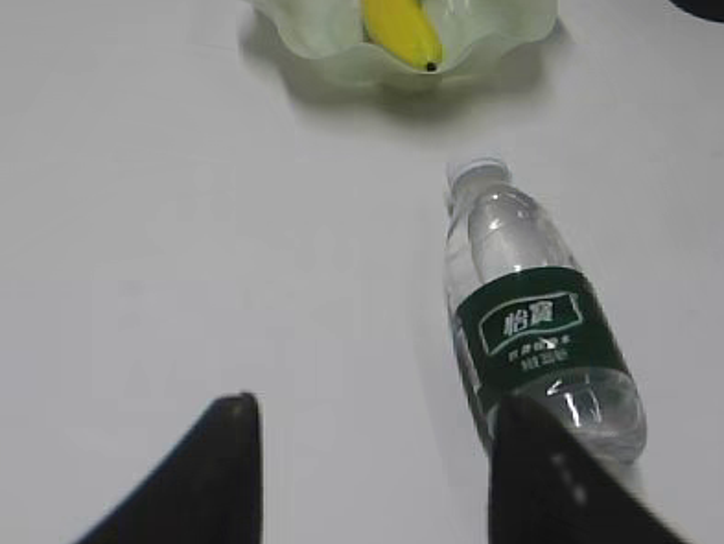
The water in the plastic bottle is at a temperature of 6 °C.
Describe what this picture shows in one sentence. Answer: A gripper's two dark fingers reach over a white surface where a clear plastic bottle with a green label lies near a pale wavy-edged bowl holding a yellow banana-shaped object.
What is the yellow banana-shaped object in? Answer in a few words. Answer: A pale, wavy-edged bowl
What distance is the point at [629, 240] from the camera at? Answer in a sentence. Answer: The depth is 48.4 cm.
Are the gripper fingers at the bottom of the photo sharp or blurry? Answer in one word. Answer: Blurry
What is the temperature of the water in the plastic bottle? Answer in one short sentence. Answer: The water is at 6 °C.
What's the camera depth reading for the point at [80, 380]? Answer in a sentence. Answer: The depth is 41.0 cm.
